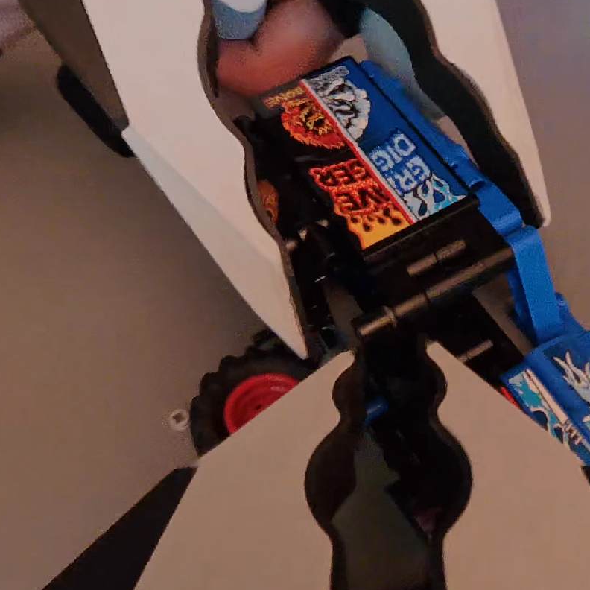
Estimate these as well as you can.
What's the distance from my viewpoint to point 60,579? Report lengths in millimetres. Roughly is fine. 76
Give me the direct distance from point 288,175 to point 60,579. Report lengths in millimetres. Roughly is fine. 119
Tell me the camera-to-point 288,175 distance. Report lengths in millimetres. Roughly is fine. 170
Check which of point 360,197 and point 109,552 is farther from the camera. point 360,197
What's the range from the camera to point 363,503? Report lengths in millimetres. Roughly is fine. 207
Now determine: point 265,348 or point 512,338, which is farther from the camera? point 265,348
